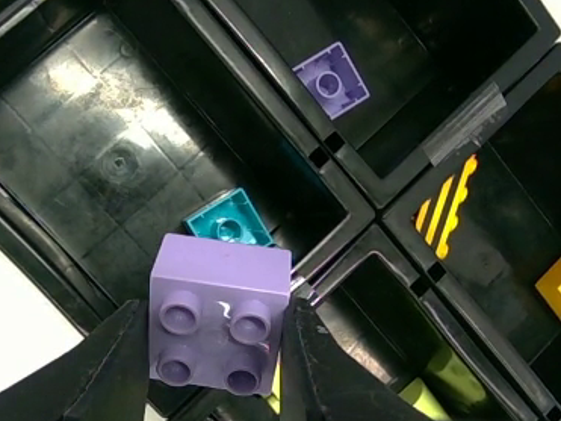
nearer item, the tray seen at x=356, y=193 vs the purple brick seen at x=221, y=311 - The purple brick.
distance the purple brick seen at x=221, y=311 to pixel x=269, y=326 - 1.1 cm.
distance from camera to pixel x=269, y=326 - 12.7 cm.
